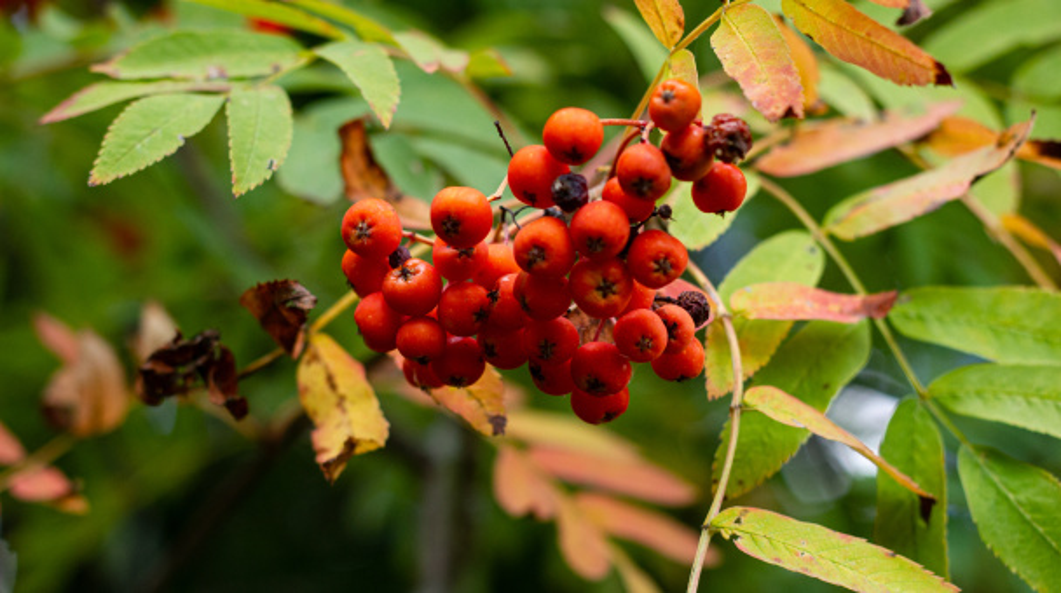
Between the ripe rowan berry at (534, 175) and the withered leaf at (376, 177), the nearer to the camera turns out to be the ripe rowan berry.
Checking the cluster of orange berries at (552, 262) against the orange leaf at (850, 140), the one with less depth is the cluster of orange berries.
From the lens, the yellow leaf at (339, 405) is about 17.6 cm away.
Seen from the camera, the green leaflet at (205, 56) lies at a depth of 19.7 cm.
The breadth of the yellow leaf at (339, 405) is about 1.1 cm.
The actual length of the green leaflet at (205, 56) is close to 3.7 cm.
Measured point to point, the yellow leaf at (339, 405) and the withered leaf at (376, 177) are 4.2 cm apart.
